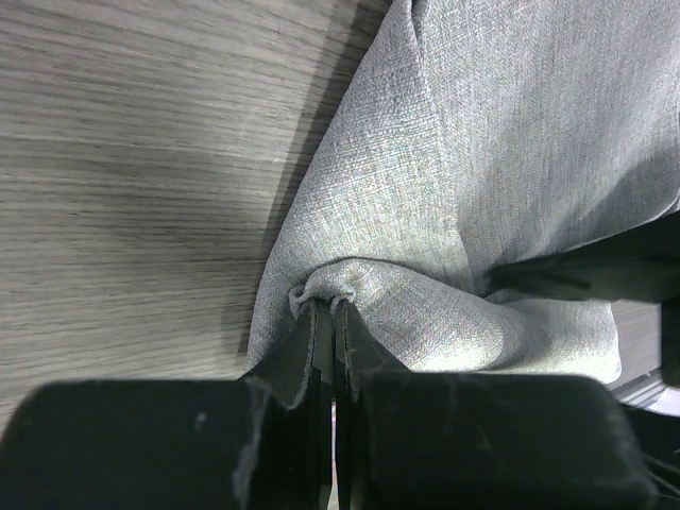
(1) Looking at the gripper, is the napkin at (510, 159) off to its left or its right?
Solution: I'm going with right.
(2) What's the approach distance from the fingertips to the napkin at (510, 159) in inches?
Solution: 2.5 in more.
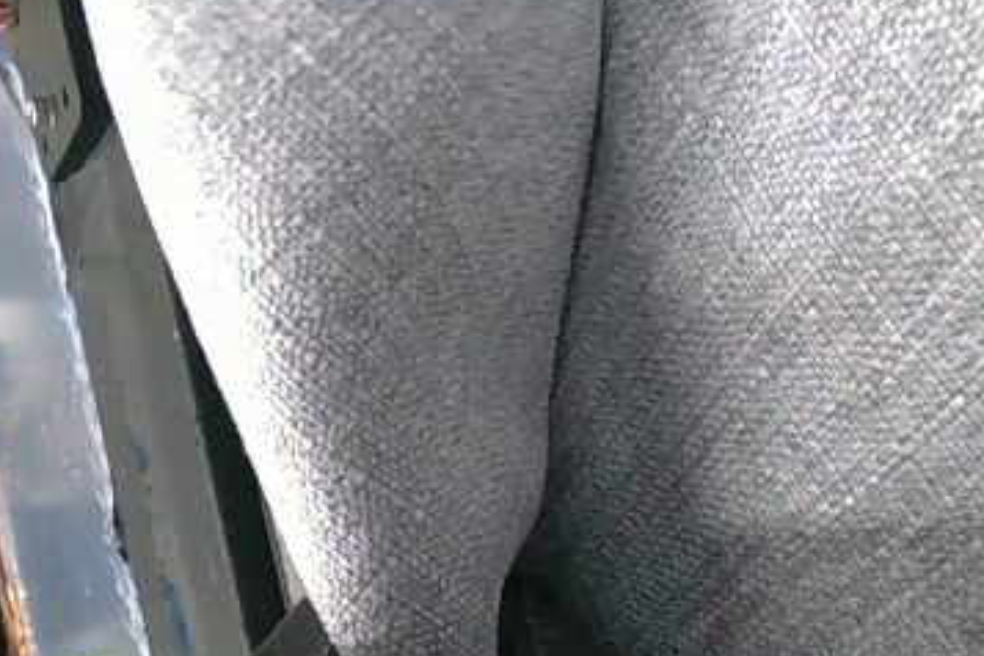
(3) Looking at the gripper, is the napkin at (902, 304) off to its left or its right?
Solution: I'm going with right.
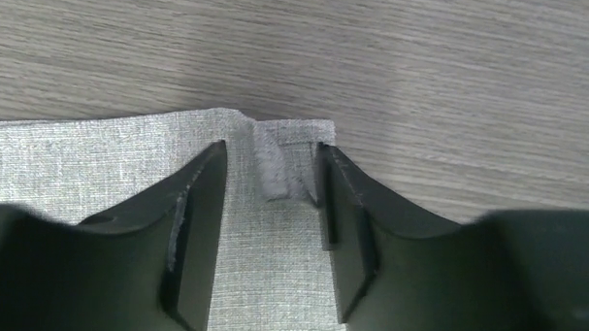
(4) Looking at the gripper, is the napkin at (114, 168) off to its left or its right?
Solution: I'm going with left.
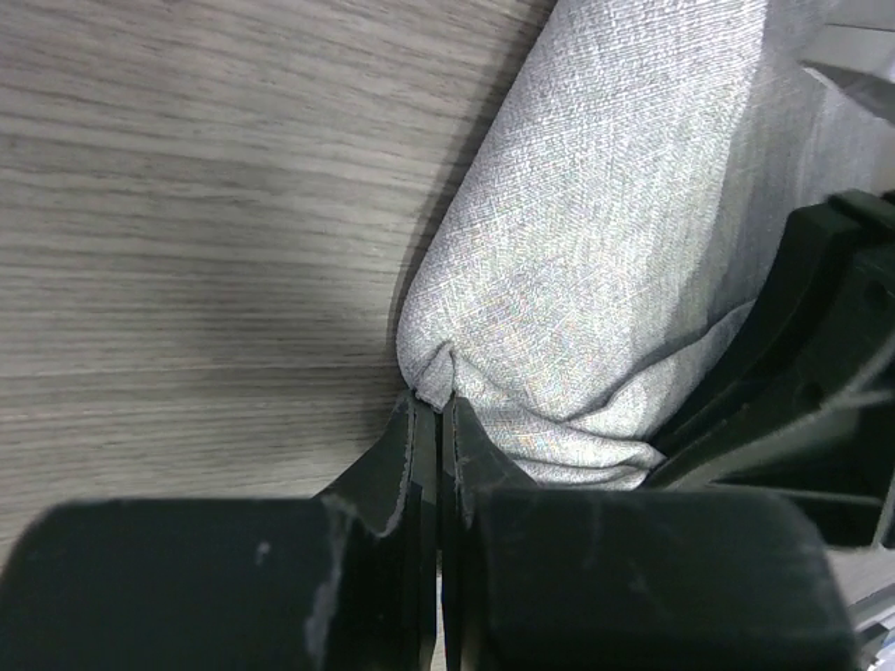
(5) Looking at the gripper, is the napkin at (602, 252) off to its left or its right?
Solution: I'm going with right.
